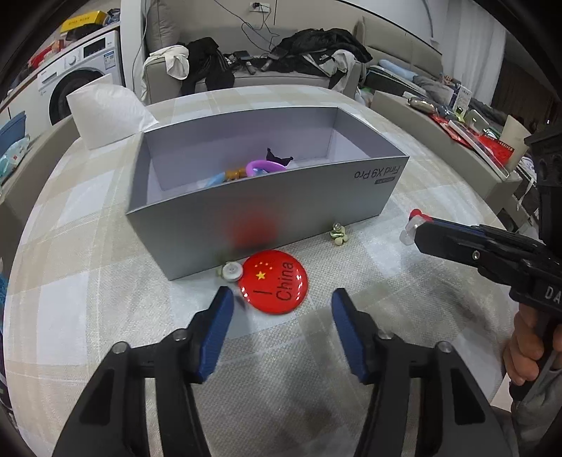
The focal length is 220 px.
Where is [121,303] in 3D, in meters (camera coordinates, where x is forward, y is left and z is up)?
(0.112, 0.107, -0.043)

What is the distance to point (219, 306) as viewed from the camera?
9.3 cm

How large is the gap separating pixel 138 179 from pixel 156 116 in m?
0.321

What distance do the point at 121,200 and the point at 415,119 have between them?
50.6 cm

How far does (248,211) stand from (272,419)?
0.112 meters

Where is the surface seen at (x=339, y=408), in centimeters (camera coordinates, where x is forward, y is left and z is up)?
(8.9, -3.2, -9.2)

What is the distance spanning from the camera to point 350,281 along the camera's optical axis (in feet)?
0.457

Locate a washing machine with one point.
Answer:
(80,80)

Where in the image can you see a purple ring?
[261, 165]

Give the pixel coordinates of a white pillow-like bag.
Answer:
(105, 112)

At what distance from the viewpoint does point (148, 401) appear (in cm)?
7.9

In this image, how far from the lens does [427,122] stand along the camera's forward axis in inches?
12.00

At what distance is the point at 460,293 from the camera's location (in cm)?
13.6

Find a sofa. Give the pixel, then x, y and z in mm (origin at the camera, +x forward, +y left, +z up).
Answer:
[263,79], at (949, 93, 877)

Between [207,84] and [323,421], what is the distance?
125.7 cm

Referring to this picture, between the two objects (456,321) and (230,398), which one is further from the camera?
(456,321)

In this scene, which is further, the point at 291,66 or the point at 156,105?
the point at 291,66

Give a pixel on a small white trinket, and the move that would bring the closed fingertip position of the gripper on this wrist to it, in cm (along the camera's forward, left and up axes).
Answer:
(231, 271), offset (-0.4, 2.9, 1.6)

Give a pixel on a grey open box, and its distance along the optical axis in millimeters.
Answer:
(267, 211), 117 millimeters

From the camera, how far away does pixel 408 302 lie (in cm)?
13.1

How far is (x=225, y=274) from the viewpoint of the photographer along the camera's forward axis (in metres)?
0.126

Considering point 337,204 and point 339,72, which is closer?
point 337,204

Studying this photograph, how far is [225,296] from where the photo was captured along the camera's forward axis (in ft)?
0.337
